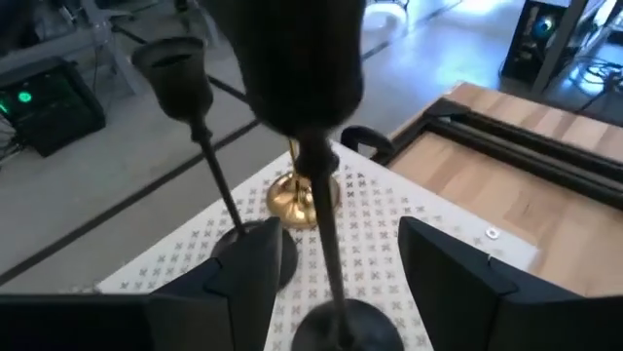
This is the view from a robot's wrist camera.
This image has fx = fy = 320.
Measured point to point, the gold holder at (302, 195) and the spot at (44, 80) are 254.2 centimetres apart.
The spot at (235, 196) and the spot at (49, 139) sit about 255.7 centimetres from each other.
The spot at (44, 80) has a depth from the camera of 201.9 centimetres.
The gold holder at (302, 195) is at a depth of 27.7 centimetres.
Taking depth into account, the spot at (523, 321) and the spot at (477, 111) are 65.4 centimetres apart.
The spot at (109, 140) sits 223.6 centimetres from the camera.
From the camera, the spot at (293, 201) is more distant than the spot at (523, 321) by 22.3 centimetres.
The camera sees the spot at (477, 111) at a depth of 61.9 centimetres.
